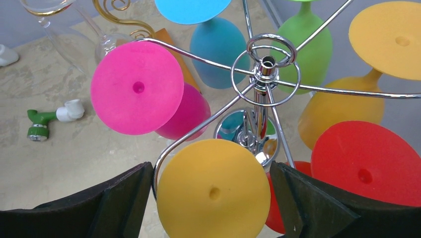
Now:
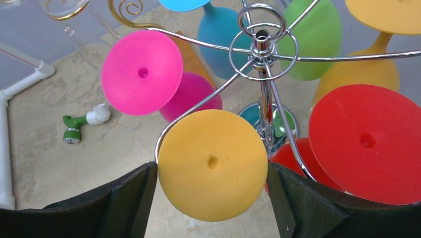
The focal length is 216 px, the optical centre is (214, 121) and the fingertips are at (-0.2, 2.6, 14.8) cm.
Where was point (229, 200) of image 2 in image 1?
[232, 230]
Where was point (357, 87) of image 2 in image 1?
[355, 124]
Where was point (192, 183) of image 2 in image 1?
[194, 212]
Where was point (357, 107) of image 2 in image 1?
[356, 143]
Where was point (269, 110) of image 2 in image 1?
[263, 129]
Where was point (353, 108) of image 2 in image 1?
[351, 144]
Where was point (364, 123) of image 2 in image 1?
[361, 159]
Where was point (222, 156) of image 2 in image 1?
[224, 187]
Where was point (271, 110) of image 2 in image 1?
[265, 129]
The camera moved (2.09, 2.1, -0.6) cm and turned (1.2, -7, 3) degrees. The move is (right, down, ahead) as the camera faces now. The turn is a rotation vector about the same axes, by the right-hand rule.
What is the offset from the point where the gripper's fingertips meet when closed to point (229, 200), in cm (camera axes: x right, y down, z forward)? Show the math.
Same point in image 1: (232, 230)
Lens distortion: small
With the camera's turn undone = (232, 230) rotated by (-1.2, 7, -3) degrees = (265, 236)
Shift in x = 265 - 229 = 36 px
Pixels from centre = 265 - 214 = 51 px
Depth = (focal length · move right - pixels from centre · move ahead) / shift = (216 · 2.09 - 51 · (-0.6)) / 36 = (451.44 - (-30.6)) / 36 = 482.04 / 36 = 13.4 cm
Right of the camera = (x - centre x) · depth / focal length = (229 - 214) · 13.4 / 216 = 0.9 cm
Down from the camera = (y - centre y) · depth / focal length = (200 - 121) · 13.4 / 216 = 4.9 cm
From the fingertips = (right, down, depth) - fingertips = (0.9, 4.9, 13.4) - (-0.2, 2.6, 14.8) = (1.1, 2.3, -1.4) cm
Between the fingers? maybe
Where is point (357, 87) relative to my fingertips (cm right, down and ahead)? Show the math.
Same point in image 1: (355, 124)
Lens distortion: small
With the camera's turn undone = (355, 124) rotated by (-1.2, 7, -3) degrees = (396, 120)
Shift in x = 396 - 357 = 39 px
Pixels from centre = 396 - 214 = 182 px
Depth = (focal length · move right - pixels from centre · move ahead) / shift = (216 · 2.09 - 182 · (-0.6)) / 39 = (451.44 - (-109.2)) / 39 = 560.64 / 39 = 14.4 cm
Right of the camera ≈ 9.7 cm
Down from the camera ≈ -2.3 cm
From the fingertips = (right, down, depth) - fingertips = (9.7, -2.3, 14.4) - (-0.2, 2.6, 14.8) = (9.9, -4.9, -0.4) cm
Between the fingers? no
